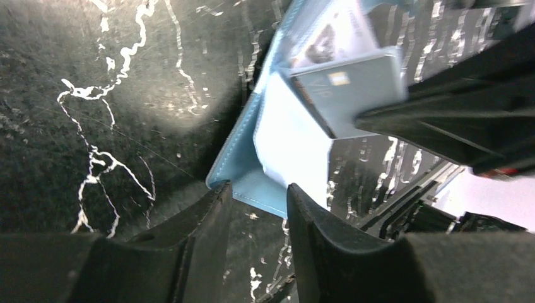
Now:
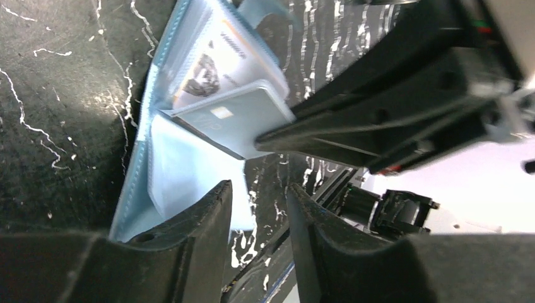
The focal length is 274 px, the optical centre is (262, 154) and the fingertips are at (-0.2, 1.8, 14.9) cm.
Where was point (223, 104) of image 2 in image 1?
[345, 69]
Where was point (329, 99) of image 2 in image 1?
[451, 82]
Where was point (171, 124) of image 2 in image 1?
[286, 85]
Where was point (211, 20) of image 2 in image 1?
out of view
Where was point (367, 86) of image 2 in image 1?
[500, 73]
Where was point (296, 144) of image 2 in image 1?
[399, 126]
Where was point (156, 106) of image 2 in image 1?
[277, 65]
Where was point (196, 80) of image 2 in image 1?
[316, 47]
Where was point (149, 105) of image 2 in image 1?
[271, 64]
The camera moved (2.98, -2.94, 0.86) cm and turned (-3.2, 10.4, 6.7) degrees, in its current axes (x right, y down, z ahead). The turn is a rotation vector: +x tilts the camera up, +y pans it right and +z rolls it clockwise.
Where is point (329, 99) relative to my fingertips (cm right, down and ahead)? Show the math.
In image 1: (451, 82)
Lens distortion: small
Without the rotation = (451, 82) rotated by (3.2, -10.4, -6.7) degrees = (378, 56)
Shift in x = 378 − 329 = 49 px
Pixels from centre = 378 − 262 = 116 px
Depth = (focal length × move right − pixels from centre × move ahead) / shift = (274 × 2.98 − 116 × 0.86) / 49 = (816.52 − 99.76) / 49 = 716.76 / 49 = 14.6 cm
Right of the camera = (x − centre x) × depth / focal length = (329 − 262) × 14.6 / 274 = 3.6 cm
Down from the camera = (y − centre y) × depth / focal length = (99 − 154) × 14.6 / 274 = -2.9 cm
Offset = (right, down, depth) − fingertips = (3.6, -2.9, 14.6) − (-0.2, 1.8, 14.9) = (3.8, -4.7, -0.3) cm
Between the fingers? no
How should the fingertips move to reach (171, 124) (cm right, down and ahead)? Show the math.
In image 1: (286, 85)
Lens distortion: small
Without the rotation = (286, 85) rotated by (3.2, -10.4, -6.7) degrees = (227, 69)
Shift in x = 227 − 171 = 56 px
Pixels from centre = 227 − 262 = -35 px
Depth = (focal length × move right − pixels from centre × move ahead) / shift = (274 × 2.98 − (-35) × 0.86) / 56 = (816.52 − (-30.1)) / 56 = 846.62 / 56 = 15.1 cm
Right of the camera = (x − centre x) × depth / focal length = (171 − 262) × 15.1 / 274 = -5.0 cm
Down from the camera = (y − centre y) × depth / focal length = (124 − 154) × 15.1 / 274 = -1.7 cm
Offset = (right, down, depth) − fingertips = (-5.0, -1.7, 15.1) − (-0.2, 1.8, 14.9) = (-4.8, -3.5, 0.2) cm
Between the fingers? no
